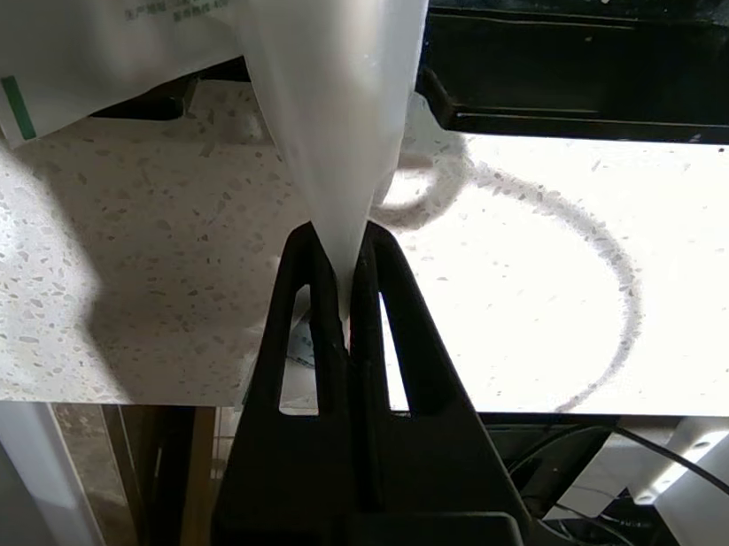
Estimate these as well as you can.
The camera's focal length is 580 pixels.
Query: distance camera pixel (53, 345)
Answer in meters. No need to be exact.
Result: 0.21 meters
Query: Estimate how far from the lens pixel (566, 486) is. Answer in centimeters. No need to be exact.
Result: 50 centimeters
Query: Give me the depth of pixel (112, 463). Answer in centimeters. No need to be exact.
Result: 64 centimeters
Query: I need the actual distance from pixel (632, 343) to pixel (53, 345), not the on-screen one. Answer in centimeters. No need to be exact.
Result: 23 centimeters
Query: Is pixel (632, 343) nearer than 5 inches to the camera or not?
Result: No
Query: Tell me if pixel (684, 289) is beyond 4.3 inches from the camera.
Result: Yes
